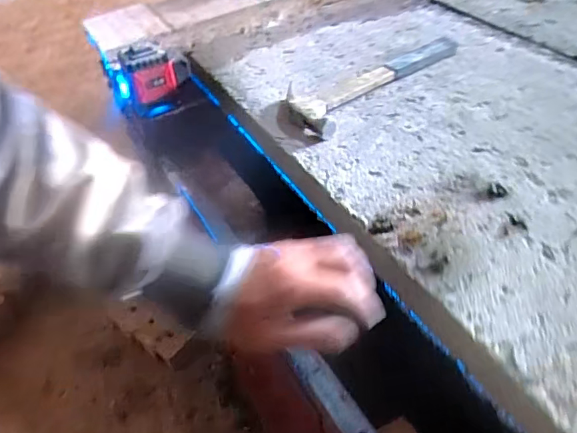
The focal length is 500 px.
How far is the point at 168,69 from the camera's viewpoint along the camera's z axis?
33.72 inches

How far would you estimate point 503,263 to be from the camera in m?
0.512

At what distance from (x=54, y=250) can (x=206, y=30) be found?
80.3cm

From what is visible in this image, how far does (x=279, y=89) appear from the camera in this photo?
814mm

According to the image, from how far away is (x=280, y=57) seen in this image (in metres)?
0.899

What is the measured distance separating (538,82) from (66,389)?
1.178 meters

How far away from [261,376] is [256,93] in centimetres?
60.6

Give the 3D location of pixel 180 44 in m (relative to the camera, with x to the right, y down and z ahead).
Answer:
(-0.217, -0.347, 1.008)

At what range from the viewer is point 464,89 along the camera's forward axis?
2.511ft

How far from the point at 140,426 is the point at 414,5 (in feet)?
3.455

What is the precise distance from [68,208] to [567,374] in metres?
0.414

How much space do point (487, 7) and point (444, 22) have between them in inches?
4.00

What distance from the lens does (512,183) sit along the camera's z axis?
597 mm

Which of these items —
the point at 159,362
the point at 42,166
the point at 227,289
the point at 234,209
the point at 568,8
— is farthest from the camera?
the point at 159,362

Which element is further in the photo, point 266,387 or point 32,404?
point 32,404

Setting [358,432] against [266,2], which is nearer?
[358,432]

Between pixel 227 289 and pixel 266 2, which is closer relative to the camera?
pixel 227 289

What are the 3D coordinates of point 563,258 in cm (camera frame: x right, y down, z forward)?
(28.1, 4.3, 51.0)

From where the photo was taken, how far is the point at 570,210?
1.817ft

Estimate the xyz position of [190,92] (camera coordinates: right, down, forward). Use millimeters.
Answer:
(-180, -228, 914)

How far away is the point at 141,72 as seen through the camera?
0.837 m

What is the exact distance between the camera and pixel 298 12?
41.75 inches

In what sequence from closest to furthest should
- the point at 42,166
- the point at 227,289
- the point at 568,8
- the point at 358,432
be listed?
1. the point at 42,166
2. the point at 227,289
3. the point at 358,432
4. the point at 568,8
